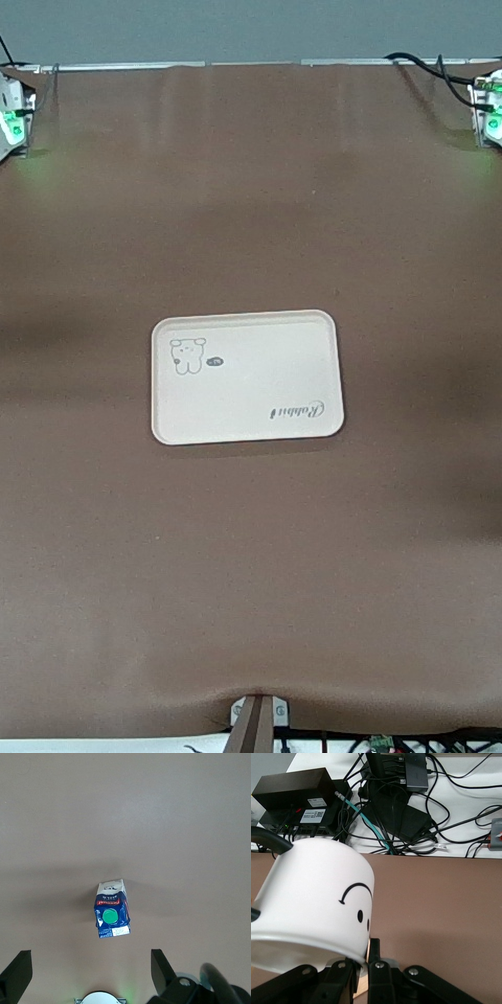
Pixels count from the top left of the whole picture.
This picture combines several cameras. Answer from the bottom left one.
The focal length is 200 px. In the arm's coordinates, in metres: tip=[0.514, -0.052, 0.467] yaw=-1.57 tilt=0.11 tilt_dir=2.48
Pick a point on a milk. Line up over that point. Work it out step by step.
Milk: pixel (112, 910)
Going straight down, the gripper lands at: (110, 867)
Error right in the picture ~ 0.011 m
Error up in the picture ~ -0.065 m
Picture right, in the arm's axes = (cos(yaw), sin(yaw)) = (cos(-1.57), sin(-1.57)) = (0.001, -1.000)
Picture up, in the arm's axes = (-sin(yaw), cos(yaw)) = (1.000, 0.001)
Move = error right * picture right + error up * picture up = 0.011 * (0.001, -1.000) + (-0.065) * (1.000, 0.001) = (-0.065, -0.011) m
Goal = tip + move = (0.514, -0.052) + (-0.065, -0.011) = (0.449, -0.063) m
Distance to move = sqrt((-0.065)**2 + (-0.011)**2) = 0.066 m
Already lined up (within 0.02 m)? 0.066 >= 0.02, so no
